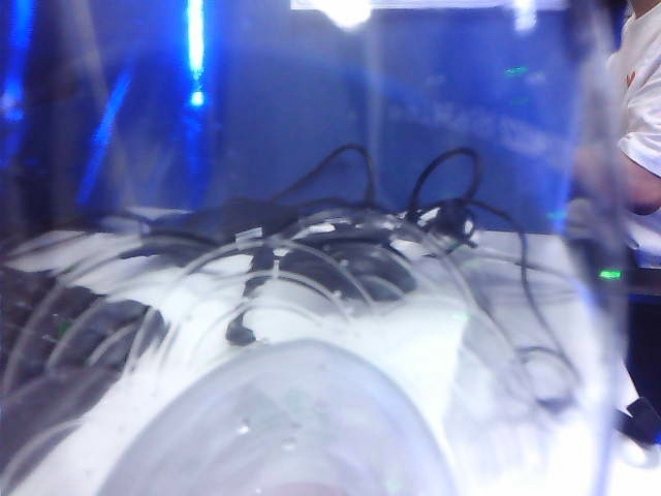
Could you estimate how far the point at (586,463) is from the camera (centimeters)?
26.1 centimeters
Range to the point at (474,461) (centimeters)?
26.4 centimeters
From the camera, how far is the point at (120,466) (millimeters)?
227 millimeters
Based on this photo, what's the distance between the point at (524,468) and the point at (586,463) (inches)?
1.4 inches
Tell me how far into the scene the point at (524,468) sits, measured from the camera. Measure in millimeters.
260 millimeters
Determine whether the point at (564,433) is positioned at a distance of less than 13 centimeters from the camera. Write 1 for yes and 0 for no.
0
